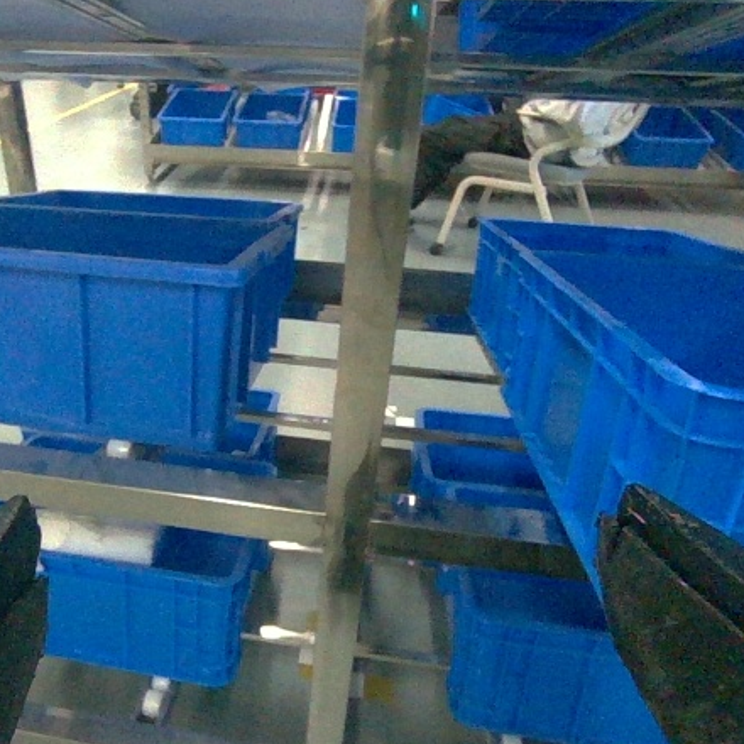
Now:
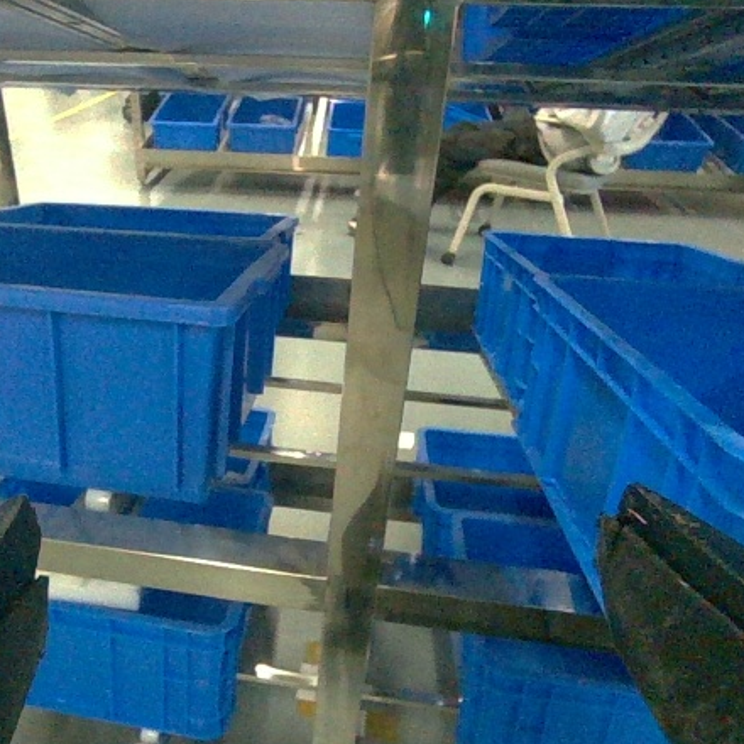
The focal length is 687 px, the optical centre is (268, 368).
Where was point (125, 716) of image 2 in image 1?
[139, 664]
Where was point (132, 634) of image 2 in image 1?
[145, 586]
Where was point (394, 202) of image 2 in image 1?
[386, 173]
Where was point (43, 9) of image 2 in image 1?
[76, 1]
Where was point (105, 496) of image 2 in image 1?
[125, 445]
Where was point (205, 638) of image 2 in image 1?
[214, 589]
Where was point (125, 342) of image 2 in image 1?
[146, 303]
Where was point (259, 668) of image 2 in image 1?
[264, 629]
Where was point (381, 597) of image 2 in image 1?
[374, 532]
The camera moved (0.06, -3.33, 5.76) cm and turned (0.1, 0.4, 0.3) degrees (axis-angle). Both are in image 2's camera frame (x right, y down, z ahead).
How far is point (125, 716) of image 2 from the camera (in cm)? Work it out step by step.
Same point in image 1: (139, 664)
Lens distortion: small
With the camera's turn undone = (139, 664) rotated by (-0.1, -0.4, -0.3) degrees = (135, 667)
Disparity in y = 667 − 716 = -49 px
Pixels from centre = 667 − 368 = 299 px
Depth = (focal length × move down − pixels from centre × move ahead) / disparity = (687 × (-3.33) − 299 × 5.76) / (-49) = (-2287.71 − 1722.24) / (-49) = -4009.95 / (-49) = 81.8 cm
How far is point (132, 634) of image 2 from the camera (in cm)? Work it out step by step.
Same point in image 1: (145, 586)
Lens distortion: small
With the camera's turn undone = (145, 586) rotated by (-0.1, -0.4, -0.3) degrees = (141, 588)
Disparity in y = 588 − 634 = -46 px
Pixels from centre = 588 − 368 = 220 px
Depth = (focal length × move down − pixels from centre × move ahead) / disparity = (687 × (-3.33) − 220 × 5.76) / (-46) = (-2287.71 − 1267.2) / (-46) = -3554.91 / (-46) = 77.3 cm
